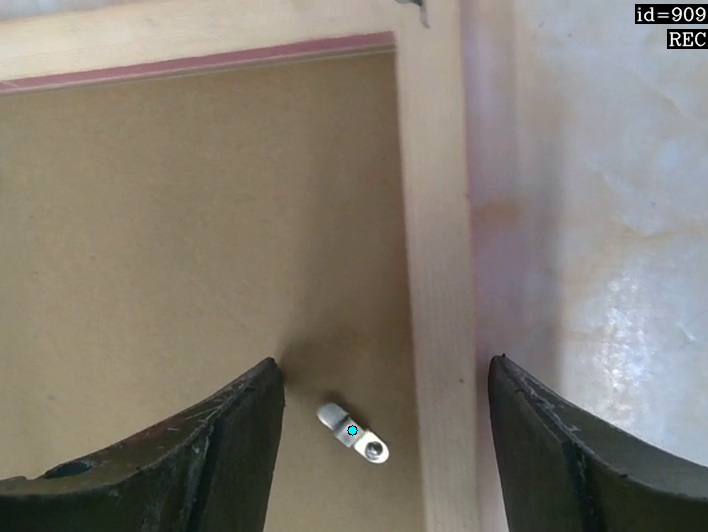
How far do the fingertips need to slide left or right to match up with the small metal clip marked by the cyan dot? left 0.011 m
